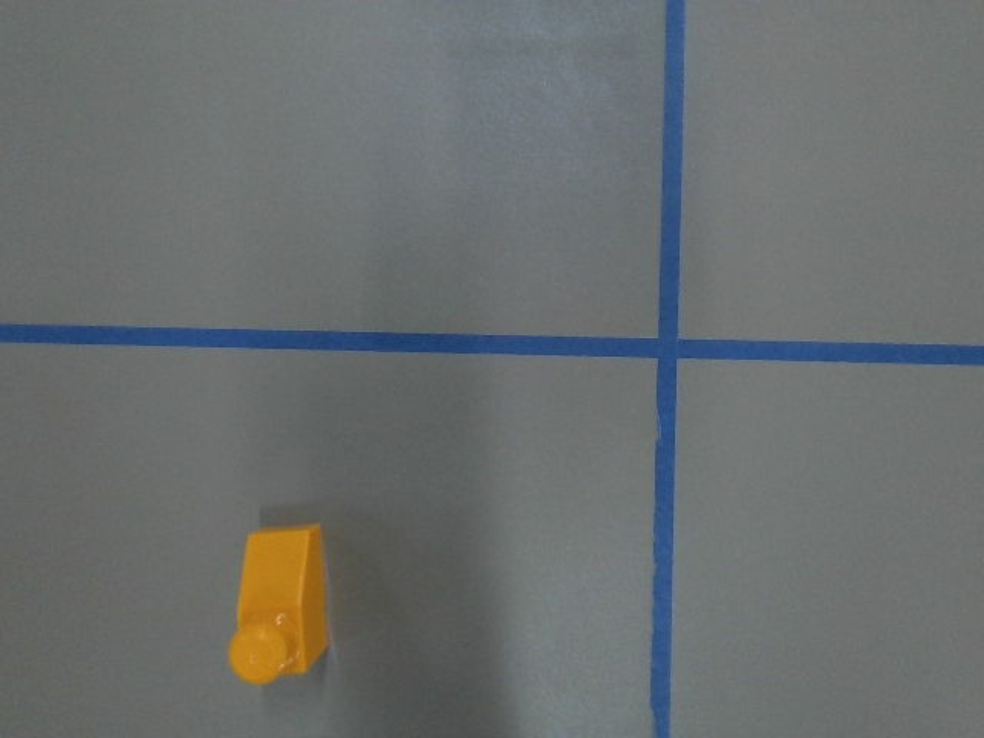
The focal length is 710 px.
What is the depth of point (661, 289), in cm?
36.0
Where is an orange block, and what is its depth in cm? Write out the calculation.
Position in the image: (282, 637)
Endpoints: (271, 527), (281, 676)
Apparent size = sqrt((281 - 271)^2 + (676 - 527)^2) = 149 px
Physical size ≈ 6.9 cm
Distance from the camera = focal length * physical size / apparent size = 710 * 6.9 / 149 = 32.9 cm
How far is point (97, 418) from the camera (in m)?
0.373
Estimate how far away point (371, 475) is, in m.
0.365
